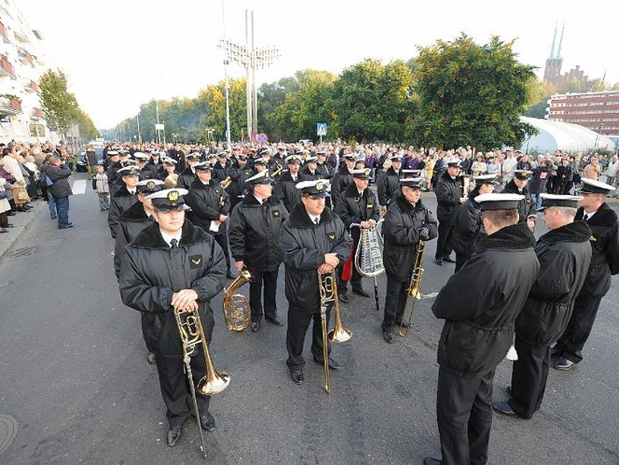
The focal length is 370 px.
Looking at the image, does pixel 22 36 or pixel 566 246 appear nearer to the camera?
pixel 566 246

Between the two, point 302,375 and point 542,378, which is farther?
point 302,375

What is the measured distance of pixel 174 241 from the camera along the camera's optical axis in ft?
10.8

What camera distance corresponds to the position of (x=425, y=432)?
366cm

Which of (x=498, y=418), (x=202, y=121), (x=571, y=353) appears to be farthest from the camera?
(x=202, y=121)

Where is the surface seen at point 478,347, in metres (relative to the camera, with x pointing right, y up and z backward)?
(1.30, -0.88, -2.80)

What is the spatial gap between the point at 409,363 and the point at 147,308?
3.30 metres

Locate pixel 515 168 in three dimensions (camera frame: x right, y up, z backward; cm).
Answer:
(1017, 316, -1796)

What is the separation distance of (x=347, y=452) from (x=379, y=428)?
0.46m

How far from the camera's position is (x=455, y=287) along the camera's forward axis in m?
2.76

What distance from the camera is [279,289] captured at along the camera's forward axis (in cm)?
721

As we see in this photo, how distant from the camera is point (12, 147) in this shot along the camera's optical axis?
16.0 m

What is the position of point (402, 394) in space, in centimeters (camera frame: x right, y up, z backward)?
(106, -185, -421)

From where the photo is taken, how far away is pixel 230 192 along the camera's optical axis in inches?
434

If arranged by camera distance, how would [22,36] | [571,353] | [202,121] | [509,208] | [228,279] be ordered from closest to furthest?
[509,208]
[571,353]
[228,279]
[22,36]
[202,121]

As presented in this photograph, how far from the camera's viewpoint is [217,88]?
6958cm

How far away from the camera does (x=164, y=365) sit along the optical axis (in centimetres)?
340

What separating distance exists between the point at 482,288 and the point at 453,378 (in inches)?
33.2

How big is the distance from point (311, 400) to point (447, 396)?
1.71 metres

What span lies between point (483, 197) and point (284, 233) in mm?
2176

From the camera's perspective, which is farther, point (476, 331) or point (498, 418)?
point (498, 418)

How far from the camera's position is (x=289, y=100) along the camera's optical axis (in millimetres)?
55012

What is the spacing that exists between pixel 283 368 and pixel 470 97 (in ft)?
82.3
